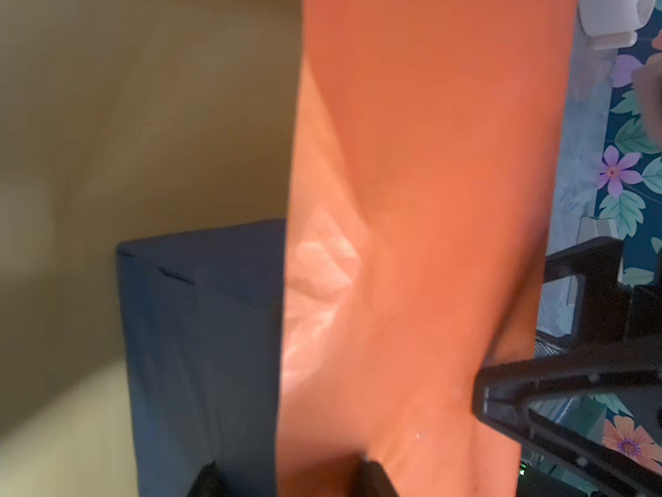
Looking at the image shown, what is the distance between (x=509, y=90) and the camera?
10.1 cm

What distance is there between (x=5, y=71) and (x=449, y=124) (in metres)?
0.094

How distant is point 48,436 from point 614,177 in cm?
68.9

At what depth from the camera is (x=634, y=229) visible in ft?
1.957

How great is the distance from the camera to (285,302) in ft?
0.225

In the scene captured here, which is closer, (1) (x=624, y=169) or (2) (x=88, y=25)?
(2) (x=88, y=25)

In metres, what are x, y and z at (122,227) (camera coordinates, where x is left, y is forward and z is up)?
(0.056, 0.104, 0.005)

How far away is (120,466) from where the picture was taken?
0.115m

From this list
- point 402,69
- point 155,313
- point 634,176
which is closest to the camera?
point 402,69

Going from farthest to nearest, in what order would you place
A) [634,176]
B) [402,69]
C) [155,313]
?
[634,176] → [155,313] → [402,69]

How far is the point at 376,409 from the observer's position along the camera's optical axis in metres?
0.090

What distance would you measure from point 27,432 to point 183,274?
2.30 inches

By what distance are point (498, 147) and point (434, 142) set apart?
28 mm

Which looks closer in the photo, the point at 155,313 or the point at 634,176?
the point at 155,313

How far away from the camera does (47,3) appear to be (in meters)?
0.085

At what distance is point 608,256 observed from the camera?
0.602 feet

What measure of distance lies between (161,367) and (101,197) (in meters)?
0.043

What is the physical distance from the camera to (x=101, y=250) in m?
0.101

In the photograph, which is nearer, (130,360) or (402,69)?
(402,69)

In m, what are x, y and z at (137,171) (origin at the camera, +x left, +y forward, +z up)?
(0.052, 0.105, 0.019)

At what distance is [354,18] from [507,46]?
4.8 centimetres

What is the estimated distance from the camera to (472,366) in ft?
0.436

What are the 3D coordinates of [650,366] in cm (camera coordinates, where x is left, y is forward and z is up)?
(-8.4, 11.5, -2.9)
